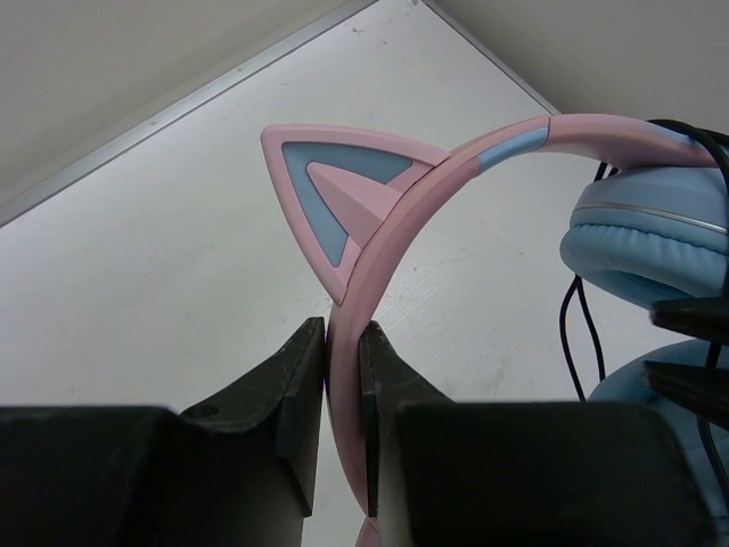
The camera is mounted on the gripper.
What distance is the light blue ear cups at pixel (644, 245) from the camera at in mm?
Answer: 137
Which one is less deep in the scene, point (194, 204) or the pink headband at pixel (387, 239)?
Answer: pink headband at pixel (387, 239)
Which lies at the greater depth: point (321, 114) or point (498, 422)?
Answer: point (321, 114)
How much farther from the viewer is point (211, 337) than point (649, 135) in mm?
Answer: 318
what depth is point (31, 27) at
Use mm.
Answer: 388
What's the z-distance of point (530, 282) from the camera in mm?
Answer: 501
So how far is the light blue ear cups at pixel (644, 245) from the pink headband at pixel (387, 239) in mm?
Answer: 81
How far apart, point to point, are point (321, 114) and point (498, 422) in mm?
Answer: 563
